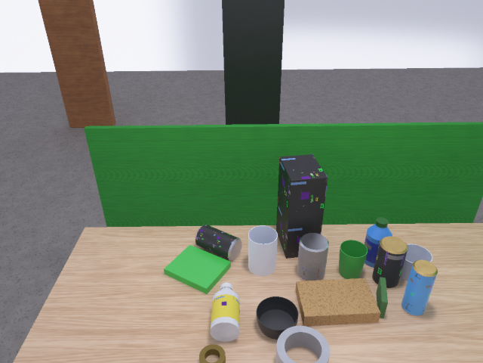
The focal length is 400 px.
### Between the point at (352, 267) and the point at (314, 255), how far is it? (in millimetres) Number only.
112

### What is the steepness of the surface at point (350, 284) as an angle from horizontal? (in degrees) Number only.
0

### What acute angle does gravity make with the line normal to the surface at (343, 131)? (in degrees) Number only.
90

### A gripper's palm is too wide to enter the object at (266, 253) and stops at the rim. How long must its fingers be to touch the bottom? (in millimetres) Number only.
103

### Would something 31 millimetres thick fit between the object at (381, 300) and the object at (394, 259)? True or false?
False

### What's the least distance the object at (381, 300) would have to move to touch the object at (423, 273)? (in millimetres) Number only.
43

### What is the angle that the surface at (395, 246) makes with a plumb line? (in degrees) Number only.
90

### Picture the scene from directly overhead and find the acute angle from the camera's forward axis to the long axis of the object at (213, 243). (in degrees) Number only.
56

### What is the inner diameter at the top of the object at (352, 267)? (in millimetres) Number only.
66

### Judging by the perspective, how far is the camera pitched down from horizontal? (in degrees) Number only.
31

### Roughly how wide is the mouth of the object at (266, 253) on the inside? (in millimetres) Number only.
74

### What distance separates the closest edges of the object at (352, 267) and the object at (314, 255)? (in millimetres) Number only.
33

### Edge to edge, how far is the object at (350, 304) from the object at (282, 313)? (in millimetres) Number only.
13

